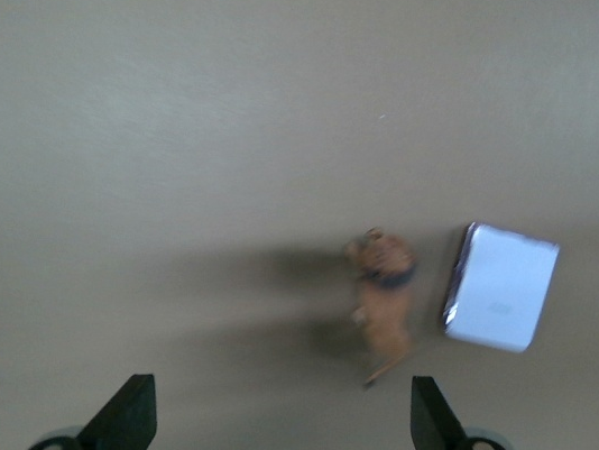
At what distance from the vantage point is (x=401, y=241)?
326 mm

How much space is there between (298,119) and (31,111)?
0.178 metres

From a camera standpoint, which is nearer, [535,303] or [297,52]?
[297,52]

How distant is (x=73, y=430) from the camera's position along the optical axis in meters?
0.312

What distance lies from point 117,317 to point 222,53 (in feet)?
0.653

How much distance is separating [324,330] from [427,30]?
0.770 feet

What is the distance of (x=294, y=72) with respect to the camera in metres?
0.307

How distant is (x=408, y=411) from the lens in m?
0.342

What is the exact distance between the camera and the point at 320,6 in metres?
0.304

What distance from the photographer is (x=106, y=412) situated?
0.409 feet

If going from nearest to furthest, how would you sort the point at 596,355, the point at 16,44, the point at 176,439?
the point at 16,44, the point at 176,439, the point at 596,355

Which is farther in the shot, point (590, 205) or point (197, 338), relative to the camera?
point (590, 205)

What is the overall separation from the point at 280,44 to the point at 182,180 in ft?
0.386

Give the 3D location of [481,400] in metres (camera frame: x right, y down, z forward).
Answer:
(0.148, 0.142, 0.348)

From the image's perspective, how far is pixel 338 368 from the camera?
0.332 meters

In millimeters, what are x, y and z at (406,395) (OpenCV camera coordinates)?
(85, 135, 341)

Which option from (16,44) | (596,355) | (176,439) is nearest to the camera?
(16,44)

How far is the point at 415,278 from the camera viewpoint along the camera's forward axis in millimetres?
332

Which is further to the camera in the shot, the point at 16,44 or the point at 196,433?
the point at 196,433

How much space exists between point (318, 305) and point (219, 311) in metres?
0.073

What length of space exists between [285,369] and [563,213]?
25.1 centimetres

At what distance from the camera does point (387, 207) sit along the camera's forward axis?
0.324 m

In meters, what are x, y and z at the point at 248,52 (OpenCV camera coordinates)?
(-0.035, -0.120, 0.302)
